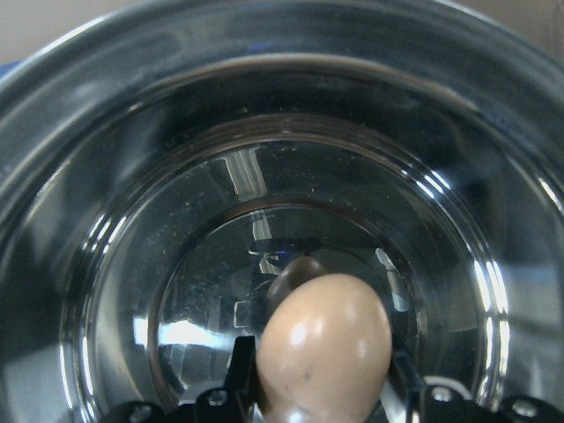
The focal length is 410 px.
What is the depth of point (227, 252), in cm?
19.3
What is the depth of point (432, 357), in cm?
18.5
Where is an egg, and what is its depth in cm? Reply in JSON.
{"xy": [323, 354], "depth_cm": 12.4}
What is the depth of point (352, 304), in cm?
13.2
